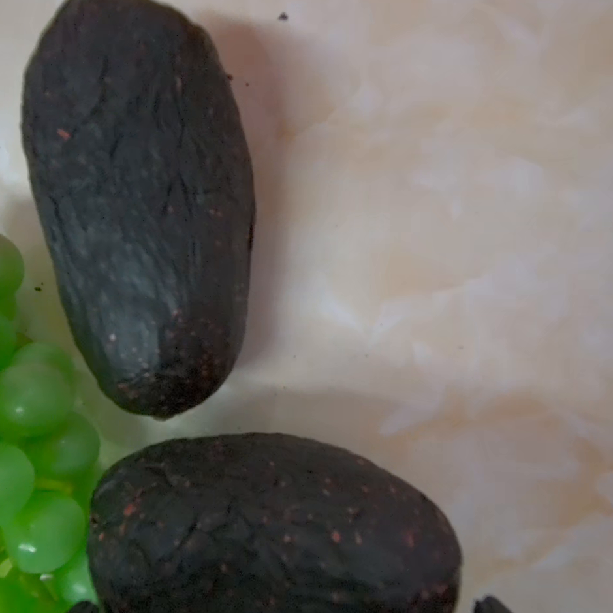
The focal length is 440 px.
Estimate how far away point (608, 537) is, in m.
0.113
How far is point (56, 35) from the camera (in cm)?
9.3
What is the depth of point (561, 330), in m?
0.115
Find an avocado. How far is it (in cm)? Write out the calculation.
Pixel: (270, 558)
Edges: (90, 570), (459, 547)
Size in pixels = √((459 − 90)² + (570 − 547)²) = 370 px
Actual size ≈ 7.6 cm
Depth = focal length × actual size ÷ size in pixels = 440 × 7.6 ÷ 370 = 9.0 cm
